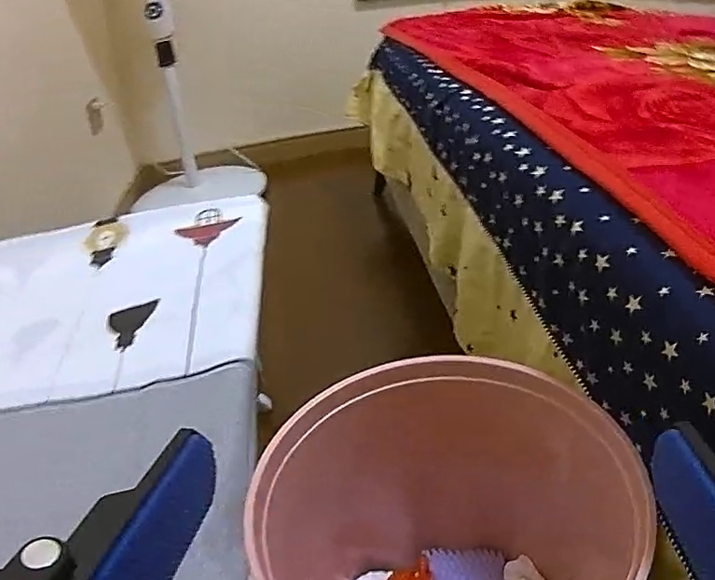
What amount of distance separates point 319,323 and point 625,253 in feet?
2.652

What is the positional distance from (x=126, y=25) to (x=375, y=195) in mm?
895

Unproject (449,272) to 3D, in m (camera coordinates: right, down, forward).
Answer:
(0.113, -0.022, 0.696)

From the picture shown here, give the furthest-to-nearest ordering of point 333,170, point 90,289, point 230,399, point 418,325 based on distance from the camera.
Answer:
point 333,170 → point 418,325 → point 90,289 → point 230,399

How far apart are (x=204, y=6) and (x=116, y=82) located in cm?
33.8

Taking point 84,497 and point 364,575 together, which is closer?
point 84,497

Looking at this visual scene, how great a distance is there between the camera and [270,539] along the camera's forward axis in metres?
0.333

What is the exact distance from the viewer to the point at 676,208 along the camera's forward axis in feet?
1.006

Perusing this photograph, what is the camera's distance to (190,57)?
1518mm

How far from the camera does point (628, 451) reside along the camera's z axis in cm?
32.1

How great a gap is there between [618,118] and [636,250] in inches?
7.31

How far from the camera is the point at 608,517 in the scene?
341mm

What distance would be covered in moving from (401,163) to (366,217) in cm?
49.4

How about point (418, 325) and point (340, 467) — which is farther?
point (418, 325)

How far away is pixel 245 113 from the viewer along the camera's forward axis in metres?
1.640

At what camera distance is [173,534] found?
9.4cm

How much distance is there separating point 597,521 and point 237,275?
0.382m

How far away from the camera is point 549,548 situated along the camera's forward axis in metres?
0.434

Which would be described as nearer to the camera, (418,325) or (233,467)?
(233,467)

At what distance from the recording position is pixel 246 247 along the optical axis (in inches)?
23.09

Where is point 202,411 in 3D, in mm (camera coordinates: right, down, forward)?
(-113, 87, 397)

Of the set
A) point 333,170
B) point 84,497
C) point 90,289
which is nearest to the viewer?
point 84,497

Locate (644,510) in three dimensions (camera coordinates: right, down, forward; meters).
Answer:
(0.165, 0.132, 0.289)
